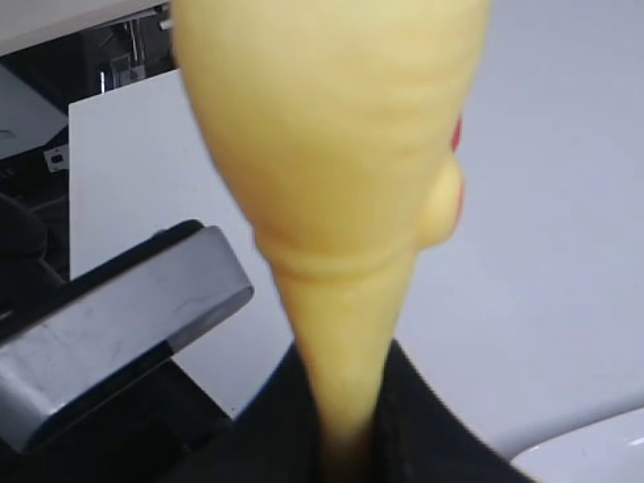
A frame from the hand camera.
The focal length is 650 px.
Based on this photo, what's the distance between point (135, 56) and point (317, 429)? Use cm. 216.1 centimeters
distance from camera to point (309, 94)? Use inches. 2.8 inches
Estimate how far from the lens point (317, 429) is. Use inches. 3.3 inches
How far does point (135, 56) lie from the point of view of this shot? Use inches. 81.6 inches
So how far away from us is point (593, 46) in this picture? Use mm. 688 millimeters
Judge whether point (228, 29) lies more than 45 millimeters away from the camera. yes
